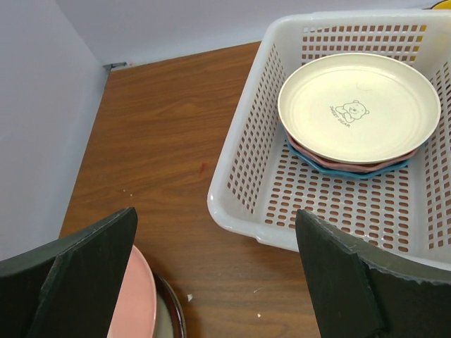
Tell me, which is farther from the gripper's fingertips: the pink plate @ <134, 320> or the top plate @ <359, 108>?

The top plate

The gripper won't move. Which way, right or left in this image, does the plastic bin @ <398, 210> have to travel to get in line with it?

Left

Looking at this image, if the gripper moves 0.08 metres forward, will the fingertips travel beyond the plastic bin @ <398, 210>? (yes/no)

No

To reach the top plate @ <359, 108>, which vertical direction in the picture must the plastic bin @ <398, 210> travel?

Up

